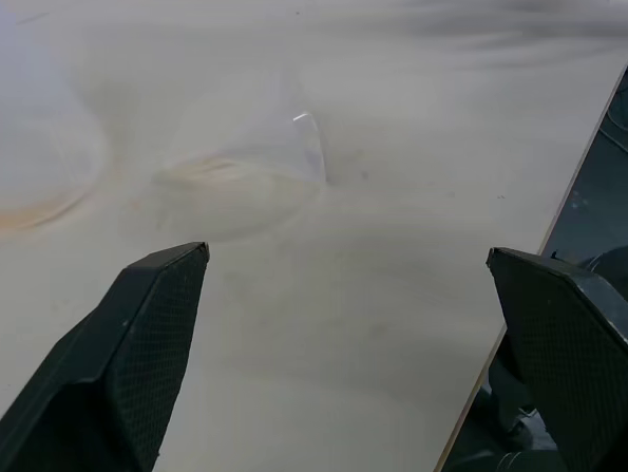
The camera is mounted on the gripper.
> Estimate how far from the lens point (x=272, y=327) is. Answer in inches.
5.6 in or so.
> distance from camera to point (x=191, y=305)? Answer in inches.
Roughly 3.5 in from the viewpoint.
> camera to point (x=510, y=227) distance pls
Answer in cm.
Roughly 18.2 cm from the viewpoint.
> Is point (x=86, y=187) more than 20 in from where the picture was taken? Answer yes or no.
no
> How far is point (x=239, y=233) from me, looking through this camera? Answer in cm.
Point (x=239, y=233) sits about 17.7 cm away.
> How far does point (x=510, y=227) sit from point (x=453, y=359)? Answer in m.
Somewhere around 0.075 m.
